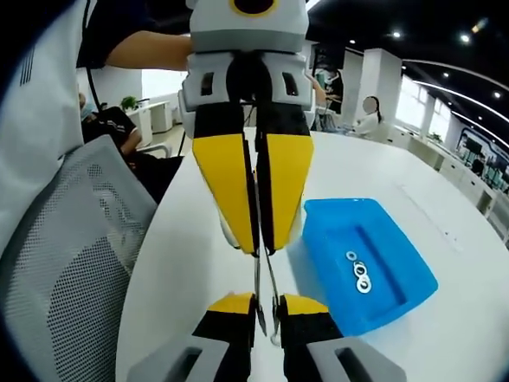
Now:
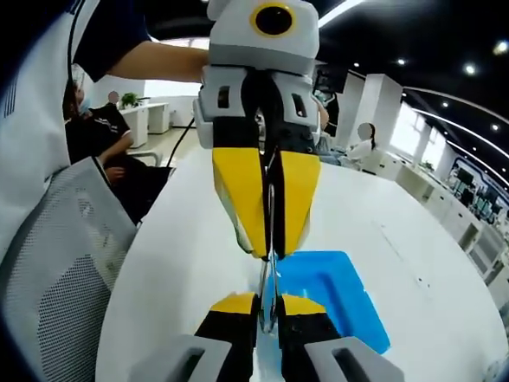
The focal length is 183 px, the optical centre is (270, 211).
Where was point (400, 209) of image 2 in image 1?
[416, 173]
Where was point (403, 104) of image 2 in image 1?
[404, 77]
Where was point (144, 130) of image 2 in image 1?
[149, 130]
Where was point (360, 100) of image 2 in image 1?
[361, 76]
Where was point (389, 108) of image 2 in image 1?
[390, 82]
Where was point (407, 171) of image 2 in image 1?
[416, 142]
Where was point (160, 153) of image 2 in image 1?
[169, 146]
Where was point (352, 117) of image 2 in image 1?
[356, 93]
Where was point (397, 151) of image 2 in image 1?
[404, 124]
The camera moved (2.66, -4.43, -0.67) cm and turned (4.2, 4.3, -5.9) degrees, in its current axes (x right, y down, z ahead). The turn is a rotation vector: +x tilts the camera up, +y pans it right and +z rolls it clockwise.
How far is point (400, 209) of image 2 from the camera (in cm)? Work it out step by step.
In image 1: (416, 173)
Lens distortion: too large to triangulate
Estimated depth ≈ 62.0 cm
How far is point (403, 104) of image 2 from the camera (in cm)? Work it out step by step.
In image 1: (404, 77)
Lens distortion: too large to triangulate
Estimated depth ≈ 315.5 cm
